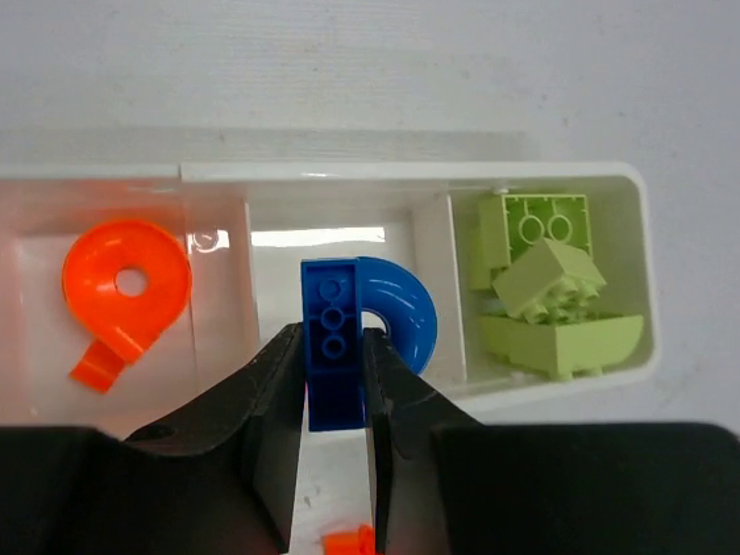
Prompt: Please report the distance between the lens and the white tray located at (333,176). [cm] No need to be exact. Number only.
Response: 18

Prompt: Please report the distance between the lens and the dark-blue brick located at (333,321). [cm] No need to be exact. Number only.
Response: 14

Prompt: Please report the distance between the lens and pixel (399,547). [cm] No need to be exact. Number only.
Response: 6

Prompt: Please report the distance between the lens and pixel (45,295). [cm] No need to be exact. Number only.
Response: 20

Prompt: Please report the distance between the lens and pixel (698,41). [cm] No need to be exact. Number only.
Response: 34

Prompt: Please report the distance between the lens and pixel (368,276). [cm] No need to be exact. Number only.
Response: 15

